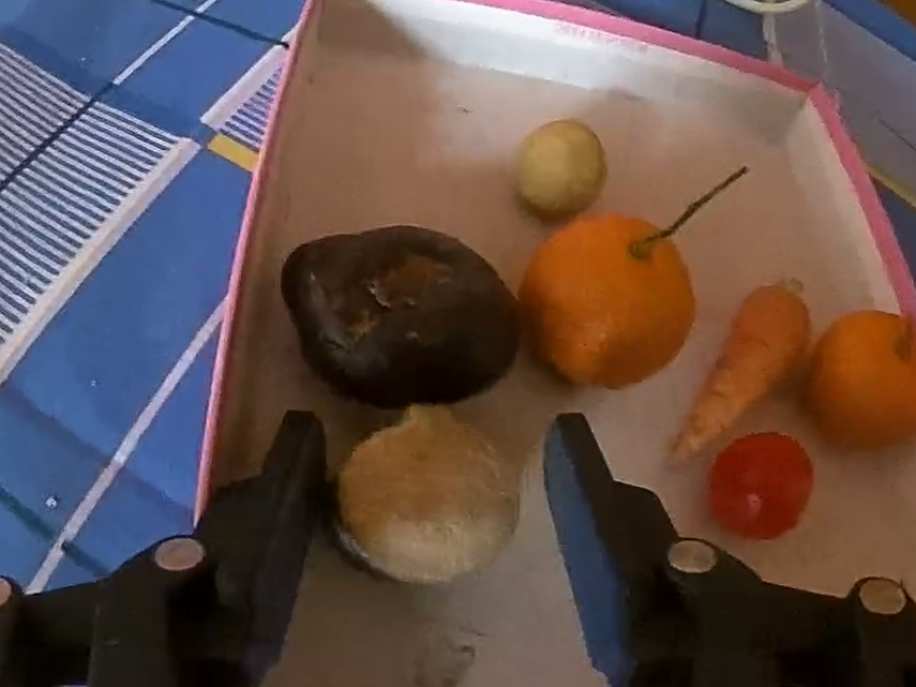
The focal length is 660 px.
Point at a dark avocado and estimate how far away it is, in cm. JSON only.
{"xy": [400, 313], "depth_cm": 12.7}
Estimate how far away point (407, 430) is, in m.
0.118
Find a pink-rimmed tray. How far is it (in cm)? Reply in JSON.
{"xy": [264, 194], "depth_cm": 14.0}
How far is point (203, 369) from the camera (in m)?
0.143
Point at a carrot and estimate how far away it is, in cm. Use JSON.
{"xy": [748, 364], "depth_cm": 15.6}
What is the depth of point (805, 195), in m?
0.217
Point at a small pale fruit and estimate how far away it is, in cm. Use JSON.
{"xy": [560, 164], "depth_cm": 17.2}
